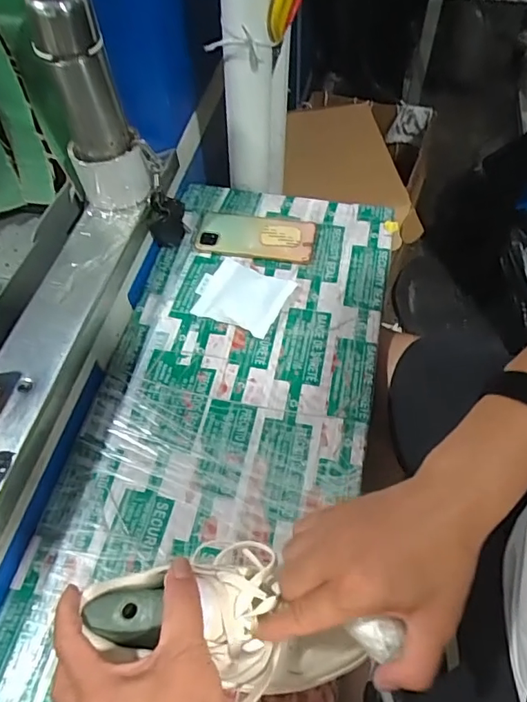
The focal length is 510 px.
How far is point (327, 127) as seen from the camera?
1.272 metres

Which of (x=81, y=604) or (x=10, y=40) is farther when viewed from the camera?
(x=10, y=40)

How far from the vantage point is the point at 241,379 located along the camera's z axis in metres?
0.611

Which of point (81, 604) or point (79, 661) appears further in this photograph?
point (81, 604)

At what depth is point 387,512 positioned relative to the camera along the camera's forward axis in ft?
1.140

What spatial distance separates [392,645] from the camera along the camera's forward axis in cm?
33.6

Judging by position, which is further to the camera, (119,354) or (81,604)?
(119,354)

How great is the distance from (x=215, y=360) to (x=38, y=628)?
322 mm

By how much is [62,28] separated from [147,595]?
1.722ft

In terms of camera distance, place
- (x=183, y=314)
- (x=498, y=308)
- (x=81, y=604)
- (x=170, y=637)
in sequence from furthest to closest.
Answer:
(x=498, y=308), (x=183, y=314), (x=81, y=604), (x=170, y=637)

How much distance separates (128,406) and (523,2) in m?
1.822

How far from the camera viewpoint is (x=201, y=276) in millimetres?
696

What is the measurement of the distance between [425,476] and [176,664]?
20.4cm

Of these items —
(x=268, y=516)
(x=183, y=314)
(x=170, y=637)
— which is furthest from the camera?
(x=183, y=314)

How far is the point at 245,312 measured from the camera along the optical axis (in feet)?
2.107

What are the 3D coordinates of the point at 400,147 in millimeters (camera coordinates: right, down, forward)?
(376, -558, 1393)

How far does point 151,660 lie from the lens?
341 mm

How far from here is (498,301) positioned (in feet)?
4.737

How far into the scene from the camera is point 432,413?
643mm

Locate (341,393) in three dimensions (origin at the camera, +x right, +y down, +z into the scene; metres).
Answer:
(0.091, 0.049, 0.597)

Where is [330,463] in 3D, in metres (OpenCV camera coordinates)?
(0.072, 0.120, 0.551)

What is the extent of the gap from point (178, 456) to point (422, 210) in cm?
144.7

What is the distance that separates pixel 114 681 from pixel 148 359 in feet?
1.181
